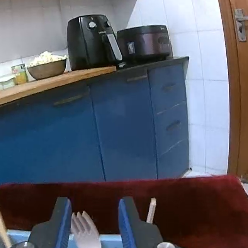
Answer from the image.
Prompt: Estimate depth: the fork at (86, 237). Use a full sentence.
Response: The fork at (86, 237) lies at roughly 20.9 centimetres from the camera.

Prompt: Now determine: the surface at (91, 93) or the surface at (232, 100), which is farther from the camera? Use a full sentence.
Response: Between the surface at (91, 93) and the surface at (232, 100), the object deeper in the scene is the surface at (232, 100).

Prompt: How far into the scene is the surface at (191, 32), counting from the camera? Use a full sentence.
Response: The surface at (191, 32) appears at a camera distance of 132.9 centimetres.

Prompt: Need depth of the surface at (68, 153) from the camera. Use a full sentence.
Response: Along the camera's viewing axis, the surface at (68, 153) is 85.4 centimetres out.

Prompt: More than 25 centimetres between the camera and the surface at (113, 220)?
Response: yep

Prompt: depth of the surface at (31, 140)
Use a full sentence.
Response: The distance from the camera to the surface at (31, 140) is 73.4 centimetres.

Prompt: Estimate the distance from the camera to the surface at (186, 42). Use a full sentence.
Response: The surface at (186, 42) is at a depth of 137.4 centimetres.

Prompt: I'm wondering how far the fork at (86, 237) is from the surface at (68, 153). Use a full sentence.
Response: The vector from the surface at (68, 153) to the fork at (86, 237) has a length of 66.7 centimetres.

